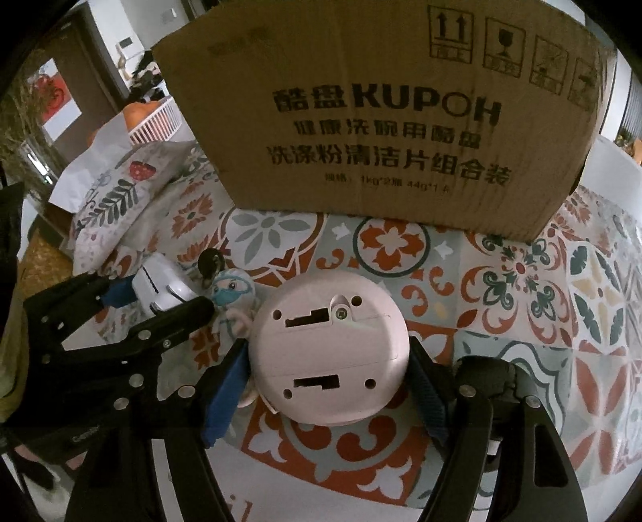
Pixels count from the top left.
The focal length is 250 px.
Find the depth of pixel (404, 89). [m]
About 0.076 m.
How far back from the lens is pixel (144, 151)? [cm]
Close to 21.3 cm.
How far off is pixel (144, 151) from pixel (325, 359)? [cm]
About 31.3 cm apart.
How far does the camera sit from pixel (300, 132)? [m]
0.110 m or so.
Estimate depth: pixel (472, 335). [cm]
Roughly 11.4 cm from the viewpoint.
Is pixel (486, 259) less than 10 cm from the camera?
No
